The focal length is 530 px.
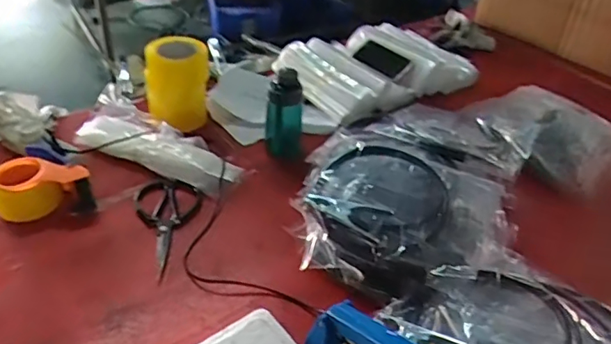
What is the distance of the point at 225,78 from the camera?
1.327 metres

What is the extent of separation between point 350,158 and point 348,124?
24.5cm

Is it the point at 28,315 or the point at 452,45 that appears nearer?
the point at 28,315

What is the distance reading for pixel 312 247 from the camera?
2.648 ft

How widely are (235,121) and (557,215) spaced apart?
0.660m

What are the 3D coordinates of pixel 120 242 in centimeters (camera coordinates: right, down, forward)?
(-29.5, 11.2, 84.7)

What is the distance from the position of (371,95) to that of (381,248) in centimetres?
50.0

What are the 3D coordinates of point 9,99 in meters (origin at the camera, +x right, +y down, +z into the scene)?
(-0.587, -0.143, 1.054)

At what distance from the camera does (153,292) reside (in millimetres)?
775

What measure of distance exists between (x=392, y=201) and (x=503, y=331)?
26.5 cm

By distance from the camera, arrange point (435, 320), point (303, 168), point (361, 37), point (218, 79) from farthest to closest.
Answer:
point (361, 37) → point (218, 79) → point (303, 168) → point (435, 320)

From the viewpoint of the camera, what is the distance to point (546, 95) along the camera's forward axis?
1.165m

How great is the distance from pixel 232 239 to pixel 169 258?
0.339 feet

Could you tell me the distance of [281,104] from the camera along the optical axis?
100.7 cm

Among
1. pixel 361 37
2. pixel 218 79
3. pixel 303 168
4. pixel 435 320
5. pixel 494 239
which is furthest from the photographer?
pixel 361 37

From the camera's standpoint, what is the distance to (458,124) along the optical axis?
3.569 feet

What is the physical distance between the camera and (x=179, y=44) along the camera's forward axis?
3.424 ft

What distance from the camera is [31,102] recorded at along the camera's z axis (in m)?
1.068

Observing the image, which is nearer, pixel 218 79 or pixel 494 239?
pixel 494 239

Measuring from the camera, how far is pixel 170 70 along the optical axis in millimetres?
1058

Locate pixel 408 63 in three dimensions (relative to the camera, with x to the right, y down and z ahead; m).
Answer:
(0.254, -0.268, 1.309)

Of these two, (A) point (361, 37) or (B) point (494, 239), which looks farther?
(A) point (361, 37)

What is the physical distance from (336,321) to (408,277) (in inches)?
6.39
